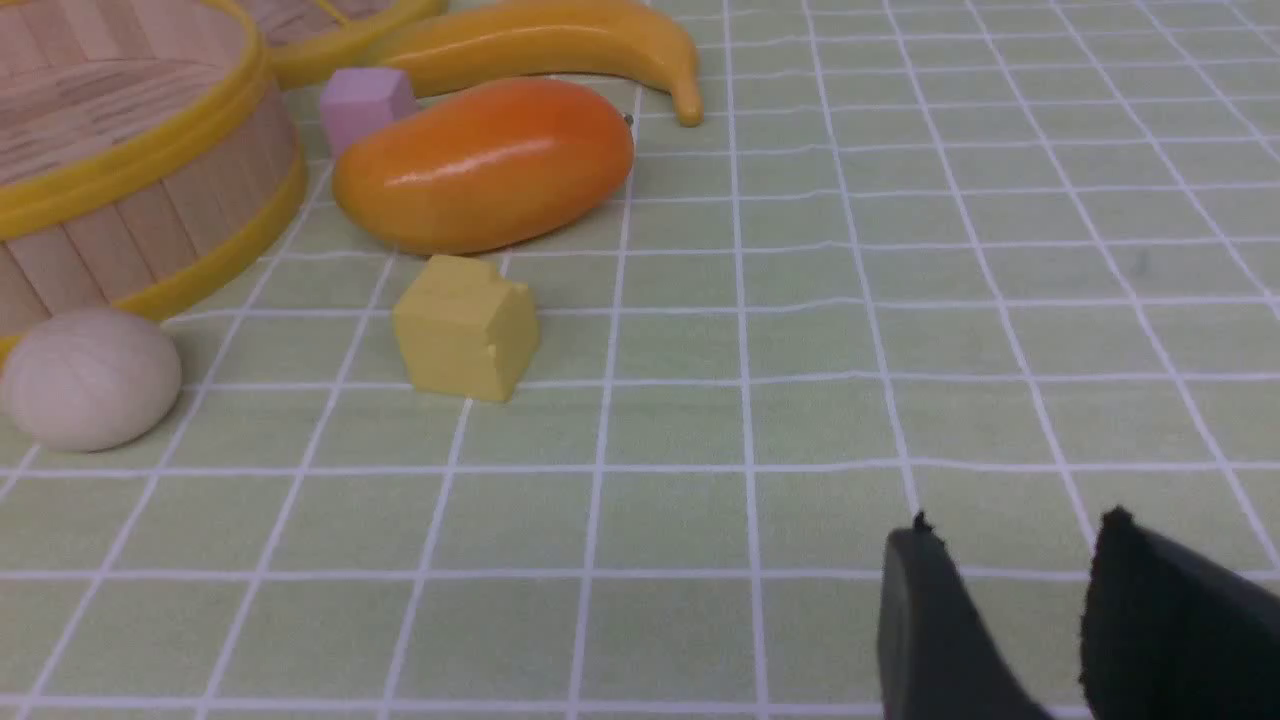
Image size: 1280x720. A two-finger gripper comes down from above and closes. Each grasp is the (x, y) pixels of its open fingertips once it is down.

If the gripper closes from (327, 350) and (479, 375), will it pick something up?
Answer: No

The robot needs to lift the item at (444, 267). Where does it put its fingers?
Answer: [[407, 396], [547, 311]]

